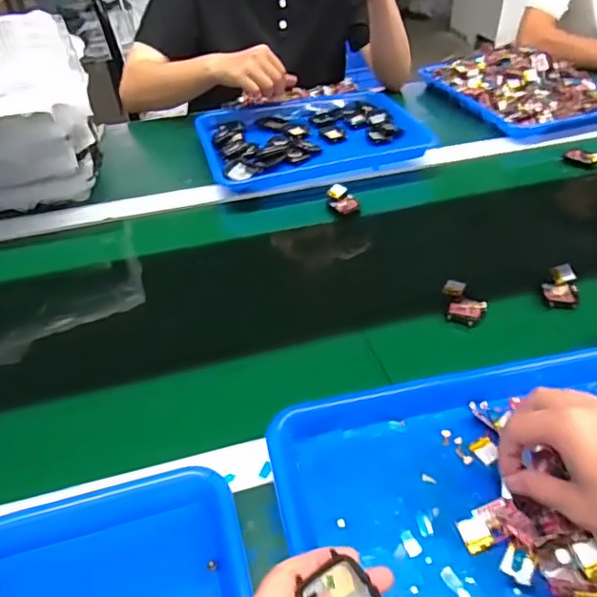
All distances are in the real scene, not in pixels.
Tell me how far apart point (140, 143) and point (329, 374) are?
567 millimetres

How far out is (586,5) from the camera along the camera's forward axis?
3.678 feet

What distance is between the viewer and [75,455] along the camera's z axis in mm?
899

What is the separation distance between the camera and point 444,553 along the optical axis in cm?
37.1

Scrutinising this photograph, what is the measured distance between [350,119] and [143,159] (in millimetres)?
392

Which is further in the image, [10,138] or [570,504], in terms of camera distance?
[10,138]

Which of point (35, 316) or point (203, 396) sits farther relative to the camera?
point (203, 396)

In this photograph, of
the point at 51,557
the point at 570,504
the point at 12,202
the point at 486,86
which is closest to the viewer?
the point at 570,504

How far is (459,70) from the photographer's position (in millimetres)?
978

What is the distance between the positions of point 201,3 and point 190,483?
85.5cm

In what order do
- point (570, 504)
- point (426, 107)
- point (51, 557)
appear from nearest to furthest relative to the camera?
point (570, 504)
point (51, 557)
point (426, 107)

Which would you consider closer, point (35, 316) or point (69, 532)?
point (69, 532)

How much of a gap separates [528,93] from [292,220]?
0.458 meters

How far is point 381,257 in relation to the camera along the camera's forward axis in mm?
1031

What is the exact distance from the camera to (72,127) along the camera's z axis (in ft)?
2.079

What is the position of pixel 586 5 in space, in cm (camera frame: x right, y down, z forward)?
(60.5, -61.5, 112.1)

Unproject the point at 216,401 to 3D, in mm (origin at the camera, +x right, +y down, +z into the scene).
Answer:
(-159, 200, 1032)

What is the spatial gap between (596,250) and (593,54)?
17.86 inches

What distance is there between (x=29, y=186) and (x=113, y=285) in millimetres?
177

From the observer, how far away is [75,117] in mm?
632

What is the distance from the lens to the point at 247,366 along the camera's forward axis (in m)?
1.059

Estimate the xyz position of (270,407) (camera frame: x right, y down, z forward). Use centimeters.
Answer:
(-5.5, 21.4, 104.7)

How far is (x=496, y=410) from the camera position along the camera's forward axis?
451mm
